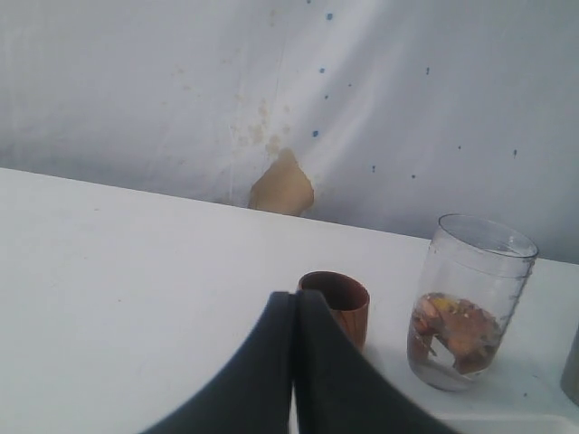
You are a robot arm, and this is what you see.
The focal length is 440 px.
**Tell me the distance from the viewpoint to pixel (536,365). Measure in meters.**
0.480 m or so.

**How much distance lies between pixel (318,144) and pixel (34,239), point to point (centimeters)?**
Around 44.2 cm, point to point.

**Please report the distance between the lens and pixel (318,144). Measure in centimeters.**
It's 76.0 cm away.

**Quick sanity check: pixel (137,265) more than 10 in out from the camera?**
yes

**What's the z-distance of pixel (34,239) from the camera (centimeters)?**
Approximately 55.1 cm.

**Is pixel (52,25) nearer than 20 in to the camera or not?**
no

